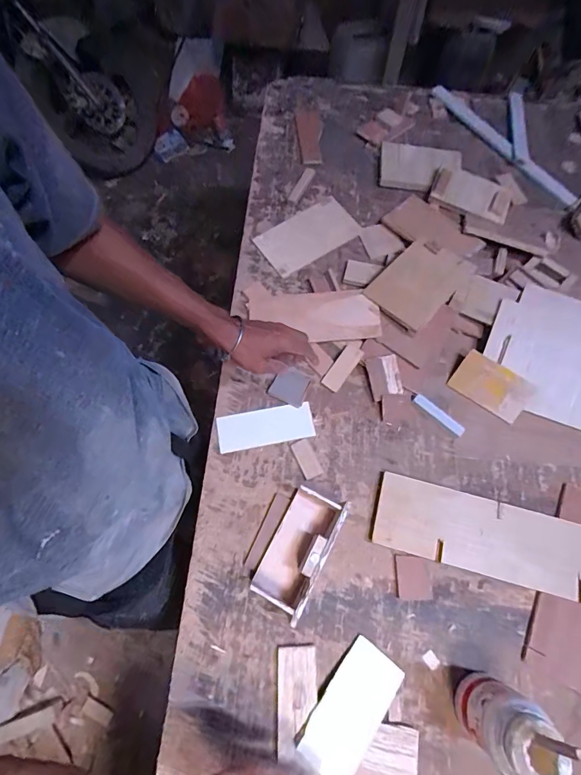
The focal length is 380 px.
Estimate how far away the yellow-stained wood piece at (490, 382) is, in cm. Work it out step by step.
Opposite edges: (458, 366), (525, 407)
Actual span ~ 14.1 cm
Span in the image = sqrt((525 - 458)**2 + (407 - 366)**2) = 79 px
Distance from the camera = focal length * actual span / span in the image = 380 * 14.1 / 79 = 67.8 cm
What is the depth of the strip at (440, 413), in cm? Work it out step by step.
Opposite edges: (414, 396), (463, 434)
Actual span ~ 10.7 cm
Span in the image = sqrt((463 - 414)**2 + (434 - 396)**2) = 62 px
Distance from the camera = focal length * actual span / span in the image = 380 * 10.7 / 62 = 65.6 cm
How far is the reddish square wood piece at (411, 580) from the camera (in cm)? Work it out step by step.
Opposite edges: (413, 556), (413, 601)
Actual span ~ 6.8 cm
Span in the image = 601 - 556 = 45 px
Distance from the camera = focal length * actual span / span in the image = 380 * 6.8 / 45 = 57.4 cm
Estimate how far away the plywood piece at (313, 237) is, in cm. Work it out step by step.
Opposite edges: (267, 261), (348, 214)
Actual span ~ 20.1 cm
Span in the image = sqrt((348 - 267)**2 + (261 - 214)**2) = 94 px
Distance from the camera = focal length * actual span / span in the image = 380 * 20.1 / 94 = 81.3 cm
